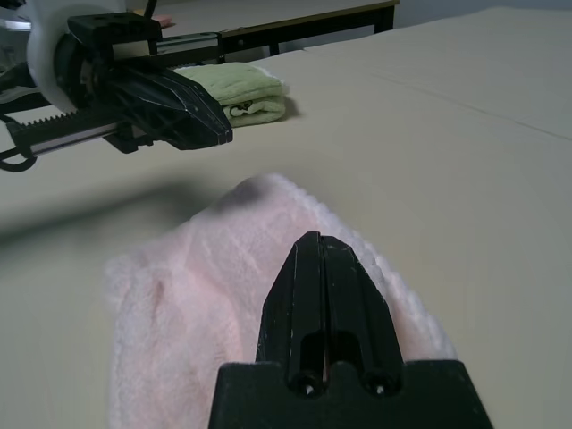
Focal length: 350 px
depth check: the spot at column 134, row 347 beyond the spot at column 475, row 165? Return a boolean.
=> false
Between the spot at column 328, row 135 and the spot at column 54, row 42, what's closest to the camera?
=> the spot at column 54, row 42
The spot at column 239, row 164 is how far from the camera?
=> 13.7 in
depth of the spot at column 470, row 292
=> 8.0 in
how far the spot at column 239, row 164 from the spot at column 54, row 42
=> 7.3 in
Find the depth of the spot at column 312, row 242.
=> 4.4 in
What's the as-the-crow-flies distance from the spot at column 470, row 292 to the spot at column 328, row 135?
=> 9.2 in
